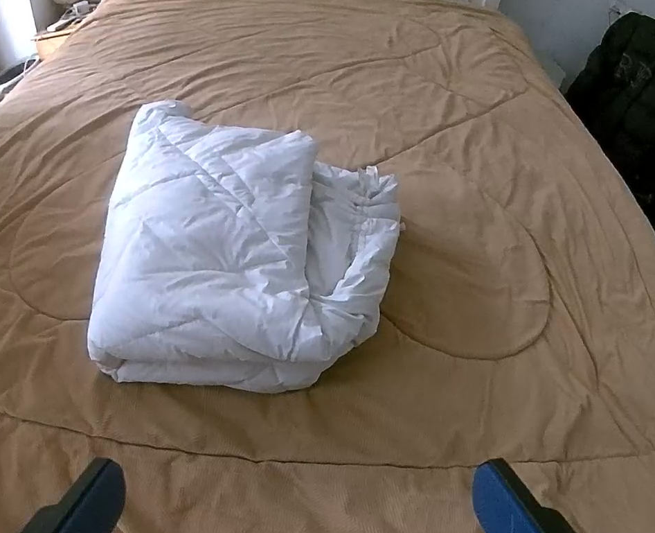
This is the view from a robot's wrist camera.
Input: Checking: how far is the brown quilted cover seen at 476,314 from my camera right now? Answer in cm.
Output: ~50.7cm
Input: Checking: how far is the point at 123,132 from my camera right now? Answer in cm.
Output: ~66.4cm
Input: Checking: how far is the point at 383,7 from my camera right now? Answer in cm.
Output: ~125.6cm
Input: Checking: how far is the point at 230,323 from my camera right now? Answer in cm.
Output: ~34.5cm
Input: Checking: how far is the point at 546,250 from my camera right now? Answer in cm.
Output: ~60.3cm
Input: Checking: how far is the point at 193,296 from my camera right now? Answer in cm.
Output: ~35.4cm
